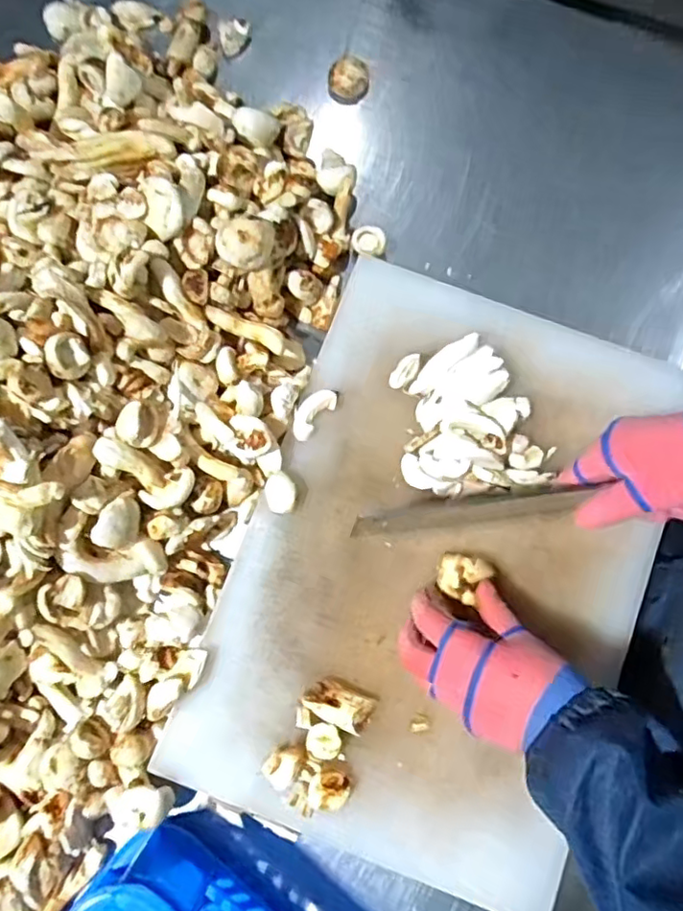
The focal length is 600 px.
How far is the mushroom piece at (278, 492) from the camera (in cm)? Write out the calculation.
Opposite edges: (281, 470), (281, 514)
True span ~ 3.6 cm
Span in pixels = 514 - 470 = 44 px
Depth = focal length * true span / span in pixels = 600 * 3.6 / 44 = 49.1 cm
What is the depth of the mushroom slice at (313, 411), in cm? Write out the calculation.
Opposite edges: (335, 392), (294, 437)
True span ~ 5.2 cm
Span in pixels = sqrt((335 - 294)**2 + (437 - 392)**2) = 61 px
Depth = focal length * true span / span in pixels = 600 * 5.2 / 61 = 51.1 cm
